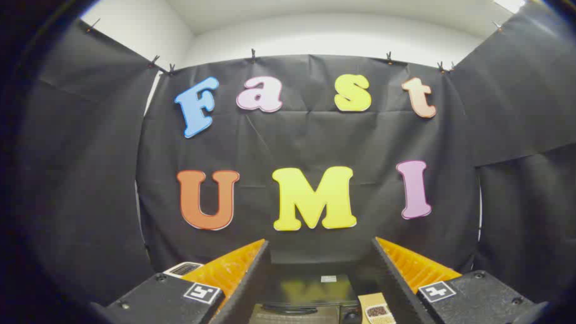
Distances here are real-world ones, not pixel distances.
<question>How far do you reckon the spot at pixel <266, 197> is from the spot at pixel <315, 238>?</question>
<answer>27.4 centimetres</answer>
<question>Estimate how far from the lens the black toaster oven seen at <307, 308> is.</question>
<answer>36.7 centimetres</answer>
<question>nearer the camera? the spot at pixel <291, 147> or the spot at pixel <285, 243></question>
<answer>The spot at pixel <285, 243></answer>
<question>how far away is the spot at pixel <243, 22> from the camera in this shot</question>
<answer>153.7 centimetres</answer>
